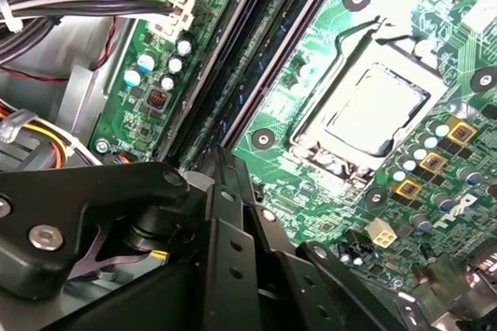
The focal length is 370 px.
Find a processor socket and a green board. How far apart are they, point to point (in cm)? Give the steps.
Processor socket: pixel (377, 91), depth ≈ 17.3 cm
Green board: pixel (316, 205), depth ≈ 21.4 cm
Gap in the image plane ≈ 5.7 cm
Depth gap = 21.4 - 17.3 = 4.1 cm
Distance = sqrt(gap in the image plane^2 + depth gap^2) = sqrt(5.7^2 + 4.1^2) = 7.0 cm
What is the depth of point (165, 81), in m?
0.169
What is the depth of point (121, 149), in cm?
20.1
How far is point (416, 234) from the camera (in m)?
0.222
